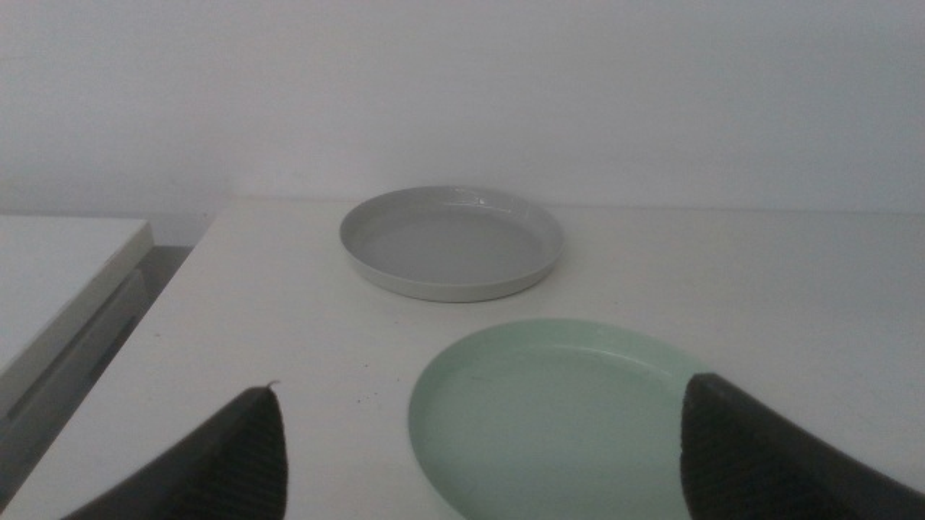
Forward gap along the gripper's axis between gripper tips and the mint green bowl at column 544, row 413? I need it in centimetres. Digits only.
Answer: 22.3
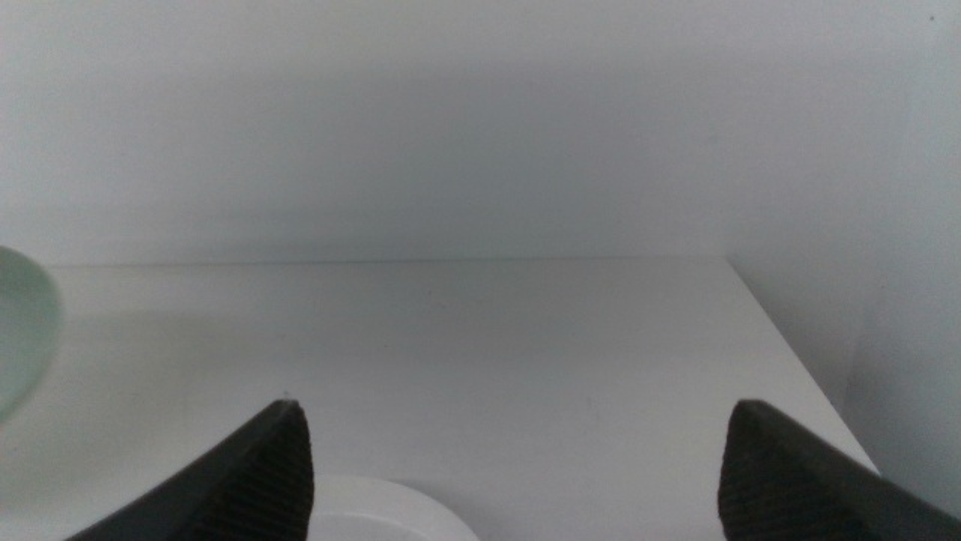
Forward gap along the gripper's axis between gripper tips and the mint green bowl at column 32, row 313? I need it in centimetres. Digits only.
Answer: 29.2
